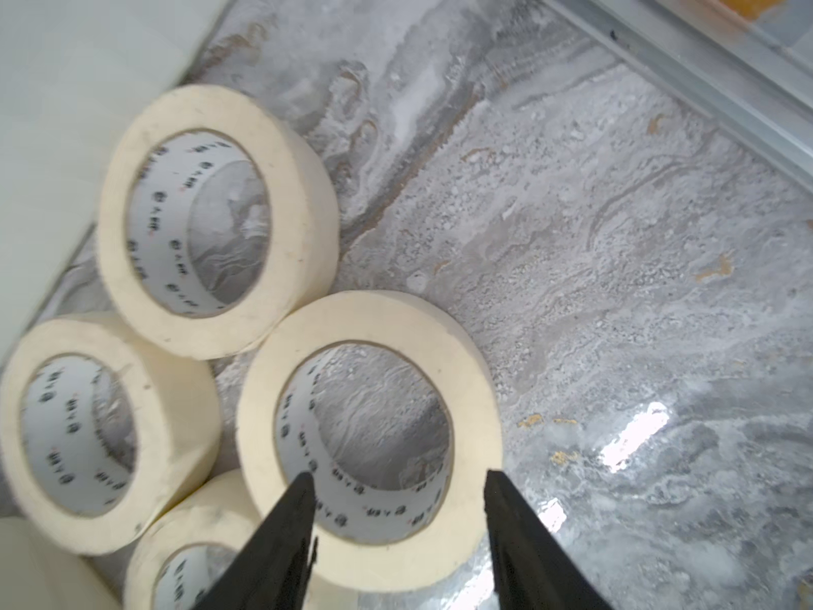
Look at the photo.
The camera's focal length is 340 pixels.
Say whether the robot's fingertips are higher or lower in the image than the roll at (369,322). lower
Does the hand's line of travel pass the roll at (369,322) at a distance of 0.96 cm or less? no
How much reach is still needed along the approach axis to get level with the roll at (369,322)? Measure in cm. around 5.7 cm
